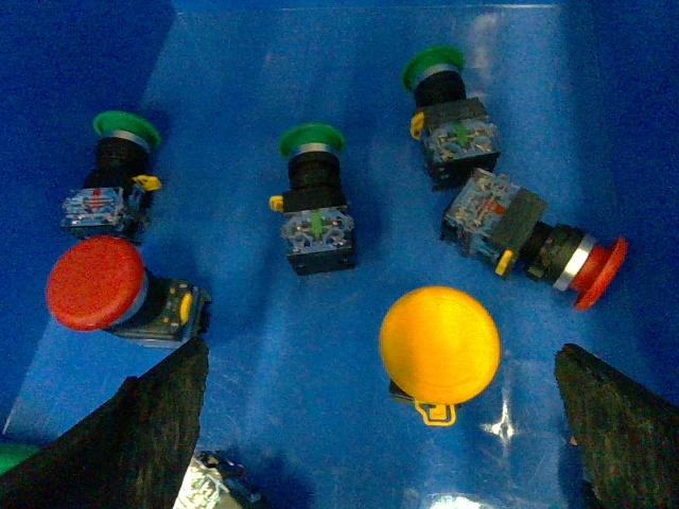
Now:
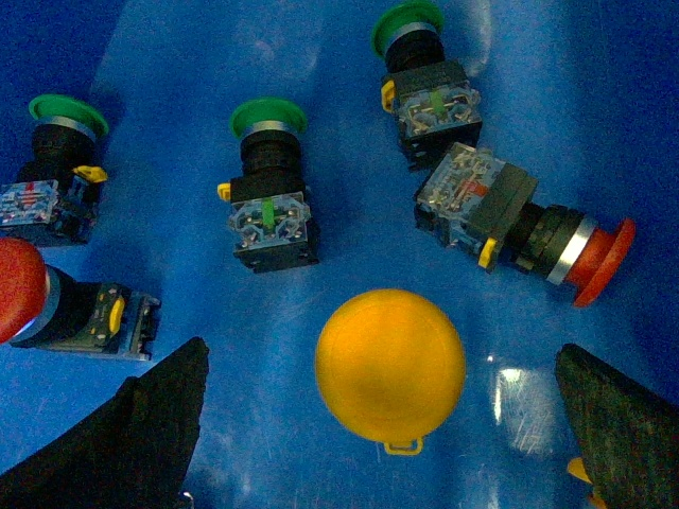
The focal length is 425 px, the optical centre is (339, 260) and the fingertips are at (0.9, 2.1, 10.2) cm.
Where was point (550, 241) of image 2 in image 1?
[557, 253]
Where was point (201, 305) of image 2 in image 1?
[248, 302]
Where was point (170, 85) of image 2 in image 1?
[214, 105]
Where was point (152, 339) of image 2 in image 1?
[205, 331]
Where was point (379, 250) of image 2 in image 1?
[408, 258]
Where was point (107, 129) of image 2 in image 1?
[159, 143]
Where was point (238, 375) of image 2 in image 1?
[285, 364]
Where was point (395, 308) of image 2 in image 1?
[444, 300]
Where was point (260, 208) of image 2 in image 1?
[309, 218]
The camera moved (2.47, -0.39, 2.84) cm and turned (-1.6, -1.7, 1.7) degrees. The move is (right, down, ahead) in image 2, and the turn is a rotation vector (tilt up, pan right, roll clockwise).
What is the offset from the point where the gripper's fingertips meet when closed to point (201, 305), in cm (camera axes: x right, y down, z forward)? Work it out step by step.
In image 1: (248, 302)
Lens distortion: small
With the camera's turn undone = (248, 302) rotated by (1.6, 1.7, -1.7) degrees = (262, 292)
Disparity in x = 262 - 201 = 61 px
Pixels from centre = 262 - 339 = -77 px
Depth = (focal length * move right - pixels from centre * move ahead) / disparity = (425 * 2.47 - (-77) * 2.84) / 61 = (1049.75 - (-218.68)) / 61 = 1268.43 / 61 = 20.8 cm
Right of the camera = (x - centre x) * depth / focal length = (201 - 339) * 20.8 / 425 = -6.8 cm
Down from the camera = (y - centre y) * depth / focal length = (305 - 260) * 20.8 / 425 = 2.2 cm
Offset = (right, down, depth) - fingertips = (-6.8, 2.2, 20.8) - (0.9, 2.1, 10.2) = (-7.7, 0.1, 10.6) cm
Between the fingers? no
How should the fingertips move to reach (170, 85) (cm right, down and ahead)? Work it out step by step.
In image 1: (214, 105)
Lens distortion: small
With the camera's turn undone = (214, 105) rotated by (1.6, 1.7, -1.7) degrees = (222, 96)
Disparity in x = 222 - 170 = 52 px
Pixels from centre = 222 - 339 = -117 px
Depth = (focal length * move right - pixels from centre * move ahead) / disparity = (425 * 2.47 - (-117) * 2.84) / 52 = (1049.75 - (-332.28)) / 52 = 1382.03 / 52 = 26.6 cm
Right of the camera ~ -10.7 cm
Down from the camera ~ -11.0 cm
Offset = (right, down, depth) - fingertips = (-10.7, -11.0, 26.6) - (0.9, 2.1, 10.2) = (-11.6, -13.1, 16.4) cm
Between the fingers? no
